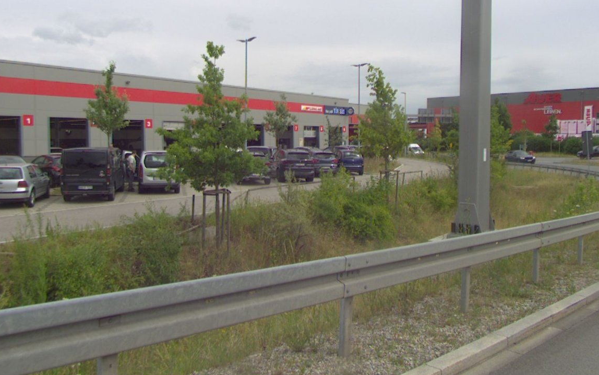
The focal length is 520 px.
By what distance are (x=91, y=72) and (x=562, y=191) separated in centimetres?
3376

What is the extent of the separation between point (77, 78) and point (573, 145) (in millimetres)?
74158

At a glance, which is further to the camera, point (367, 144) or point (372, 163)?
point (372, 163)

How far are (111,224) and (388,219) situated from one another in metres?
9.94

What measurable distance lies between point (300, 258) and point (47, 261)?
7988 millimetres

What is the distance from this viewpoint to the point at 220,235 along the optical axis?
14.5 meters

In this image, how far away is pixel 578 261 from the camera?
8.44 m

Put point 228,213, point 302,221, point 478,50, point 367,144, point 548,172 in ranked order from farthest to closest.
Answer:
point 548,172 > point 367,144 > point 228,213 > point 302,221 > point 478,50

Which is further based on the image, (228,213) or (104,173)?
(104,173)

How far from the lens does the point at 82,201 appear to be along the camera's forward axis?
18904 millimetres

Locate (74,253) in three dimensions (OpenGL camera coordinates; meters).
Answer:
(-4.45, -1.25, -10.02)

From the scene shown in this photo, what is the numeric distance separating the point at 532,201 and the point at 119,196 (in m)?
24.7

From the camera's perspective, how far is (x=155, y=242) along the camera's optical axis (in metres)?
12.3

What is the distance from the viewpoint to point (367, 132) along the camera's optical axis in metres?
21.8

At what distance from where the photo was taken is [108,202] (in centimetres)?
1869

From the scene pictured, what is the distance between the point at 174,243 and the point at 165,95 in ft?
107

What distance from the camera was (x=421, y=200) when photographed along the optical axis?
903 inches

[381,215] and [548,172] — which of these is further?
[548,172]

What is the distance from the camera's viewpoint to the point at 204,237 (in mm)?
14365

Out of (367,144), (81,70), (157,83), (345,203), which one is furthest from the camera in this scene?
(157,83)

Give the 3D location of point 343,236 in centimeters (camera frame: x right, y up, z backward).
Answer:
(157, -170, -1888)

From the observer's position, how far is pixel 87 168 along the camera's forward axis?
18388 millimetres

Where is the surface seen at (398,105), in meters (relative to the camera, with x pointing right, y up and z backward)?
(4.38, 3.51, -23.22)
